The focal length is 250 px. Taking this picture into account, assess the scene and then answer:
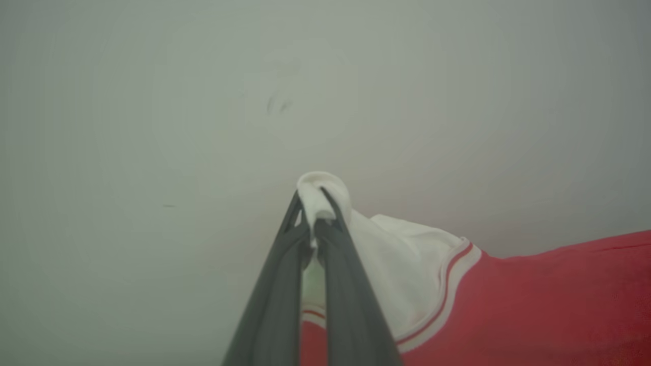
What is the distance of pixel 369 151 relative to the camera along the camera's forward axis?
0.253 m

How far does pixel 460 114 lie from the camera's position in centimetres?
24.5

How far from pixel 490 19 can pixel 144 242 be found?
17.49 inches

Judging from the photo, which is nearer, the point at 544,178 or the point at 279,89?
the point at 279,89

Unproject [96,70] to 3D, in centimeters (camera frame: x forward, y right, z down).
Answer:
(20.6, -19.5, -8.9)

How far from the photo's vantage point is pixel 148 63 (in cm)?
20.8

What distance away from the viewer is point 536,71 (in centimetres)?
25.3

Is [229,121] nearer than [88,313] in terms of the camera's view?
Yes

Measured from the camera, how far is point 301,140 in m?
0.243

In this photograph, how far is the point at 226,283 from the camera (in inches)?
12.13

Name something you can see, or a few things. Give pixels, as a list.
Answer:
- garment (533, 295)

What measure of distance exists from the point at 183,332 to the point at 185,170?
0.248 m

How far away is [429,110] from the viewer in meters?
0.241

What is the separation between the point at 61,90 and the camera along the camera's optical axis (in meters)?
0.209

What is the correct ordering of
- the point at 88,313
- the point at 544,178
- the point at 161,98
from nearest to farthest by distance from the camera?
the point at 161,98 → the point at 544,178 → the point at 88,313

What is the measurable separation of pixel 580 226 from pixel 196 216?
48.5 cm

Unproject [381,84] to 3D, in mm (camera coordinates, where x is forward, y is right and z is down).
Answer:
(228, 53, -83)

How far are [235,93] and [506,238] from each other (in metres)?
0.361
